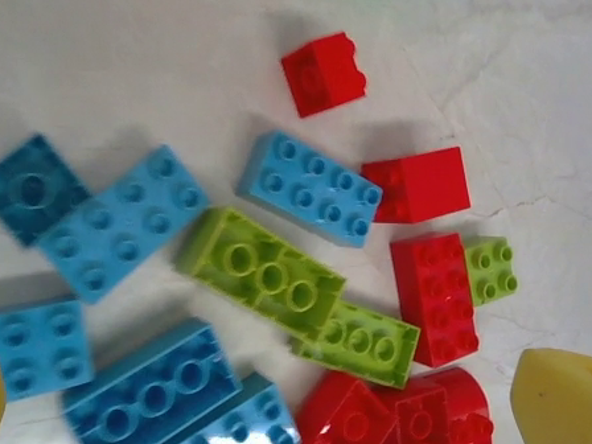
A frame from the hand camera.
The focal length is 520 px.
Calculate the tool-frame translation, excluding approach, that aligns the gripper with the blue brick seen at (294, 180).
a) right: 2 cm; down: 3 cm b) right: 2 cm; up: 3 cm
a
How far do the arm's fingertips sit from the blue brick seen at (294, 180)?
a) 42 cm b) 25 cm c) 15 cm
c
